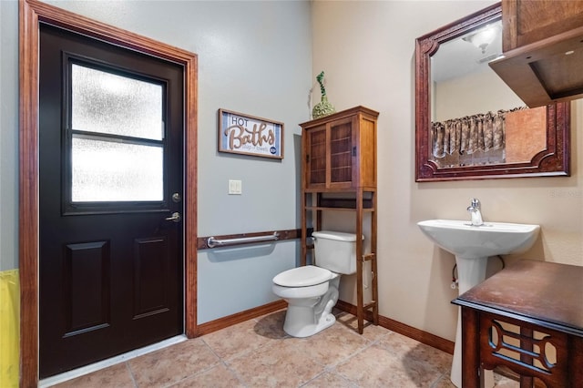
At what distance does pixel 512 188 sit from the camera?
5.01 ft

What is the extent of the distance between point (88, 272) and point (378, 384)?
5.80 ft

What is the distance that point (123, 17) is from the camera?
1.70 m

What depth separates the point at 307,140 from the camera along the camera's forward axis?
2455 mm

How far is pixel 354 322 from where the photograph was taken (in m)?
2.18

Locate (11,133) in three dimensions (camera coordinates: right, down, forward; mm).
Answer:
(-1415, -306, 1390)

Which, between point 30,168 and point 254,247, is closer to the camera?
point 30,168

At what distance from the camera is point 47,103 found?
4.99 ft

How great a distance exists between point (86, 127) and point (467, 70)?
7.68 feet

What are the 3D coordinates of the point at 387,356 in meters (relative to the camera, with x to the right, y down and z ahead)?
(0.60, 1.02, 1.73)

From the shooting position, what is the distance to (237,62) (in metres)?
2.17

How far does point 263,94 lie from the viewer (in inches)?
92.0

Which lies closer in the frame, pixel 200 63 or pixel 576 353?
pixel 576 353

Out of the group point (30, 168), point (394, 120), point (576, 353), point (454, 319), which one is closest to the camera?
point (576, 353)

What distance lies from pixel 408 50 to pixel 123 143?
6.75 ft

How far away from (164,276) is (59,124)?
1.11 meters

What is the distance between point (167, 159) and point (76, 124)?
0.52 meters

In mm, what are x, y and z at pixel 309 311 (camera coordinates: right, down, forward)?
(131, 867, 2023)

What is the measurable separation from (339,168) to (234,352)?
1.49 metres

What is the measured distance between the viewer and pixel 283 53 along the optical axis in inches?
97.5

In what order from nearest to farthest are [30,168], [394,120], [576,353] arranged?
[576,353]
[30,168]
[394,120]

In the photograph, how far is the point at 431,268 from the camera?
1.86m
